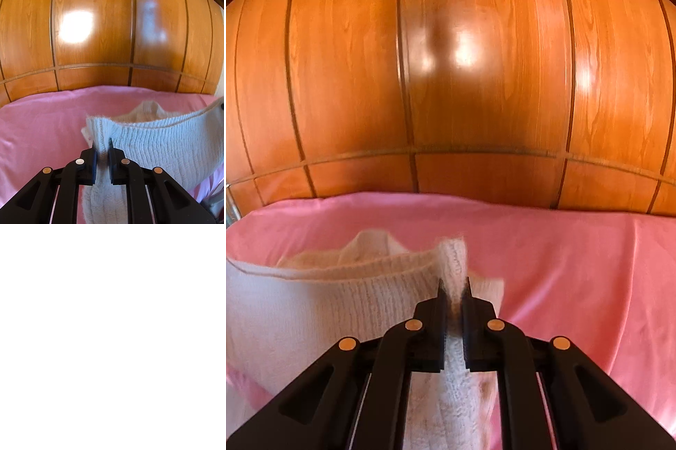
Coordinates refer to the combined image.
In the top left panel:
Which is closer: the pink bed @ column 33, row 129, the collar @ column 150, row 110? The pink bed.
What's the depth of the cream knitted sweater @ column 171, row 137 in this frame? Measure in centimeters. 20.2 cm.
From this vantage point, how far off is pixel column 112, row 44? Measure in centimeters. 42.7 cm.
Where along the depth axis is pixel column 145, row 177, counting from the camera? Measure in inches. 2.5 in.
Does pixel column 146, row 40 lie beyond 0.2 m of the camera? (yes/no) Yes.
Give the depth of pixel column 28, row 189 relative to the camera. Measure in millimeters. 35 mm.
